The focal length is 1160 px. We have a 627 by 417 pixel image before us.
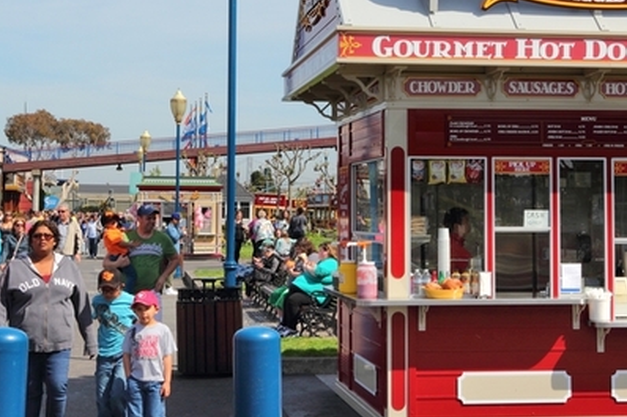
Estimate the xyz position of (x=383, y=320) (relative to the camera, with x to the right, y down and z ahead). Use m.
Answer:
(0.61, 0.97, 10.16)

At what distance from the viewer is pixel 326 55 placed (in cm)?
1000

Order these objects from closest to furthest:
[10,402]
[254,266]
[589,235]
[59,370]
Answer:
[10,402] < [59,370] < [589,235] < [254,266]

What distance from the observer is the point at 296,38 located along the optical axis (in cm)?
1309

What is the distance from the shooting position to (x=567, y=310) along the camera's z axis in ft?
33.6

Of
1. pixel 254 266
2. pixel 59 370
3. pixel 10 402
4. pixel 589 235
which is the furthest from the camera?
pixel 254 266

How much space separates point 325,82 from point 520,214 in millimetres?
2396

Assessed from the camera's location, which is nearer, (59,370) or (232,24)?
(59,370)

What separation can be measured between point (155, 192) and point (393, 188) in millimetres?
29796

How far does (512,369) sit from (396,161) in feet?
6.80

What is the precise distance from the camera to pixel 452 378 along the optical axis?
10139 millimetres

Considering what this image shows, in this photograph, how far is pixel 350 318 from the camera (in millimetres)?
11505

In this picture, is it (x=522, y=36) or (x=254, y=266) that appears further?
(x=254, y=266)

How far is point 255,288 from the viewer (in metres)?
22.5

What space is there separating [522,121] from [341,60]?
6.18 feet

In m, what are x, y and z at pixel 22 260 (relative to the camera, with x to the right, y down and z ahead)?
(-2.24, 0.40, 8.95)

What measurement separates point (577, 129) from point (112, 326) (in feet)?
14.4

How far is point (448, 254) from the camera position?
399 inches

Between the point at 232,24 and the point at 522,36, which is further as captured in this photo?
the point at 232,24

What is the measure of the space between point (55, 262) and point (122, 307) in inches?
25.8

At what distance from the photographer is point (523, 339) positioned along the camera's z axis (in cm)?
1019

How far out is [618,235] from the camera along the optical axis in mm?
10457

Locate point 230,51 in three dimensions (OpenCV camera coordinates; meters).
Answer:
(-1.02, -1.94, 14.23)
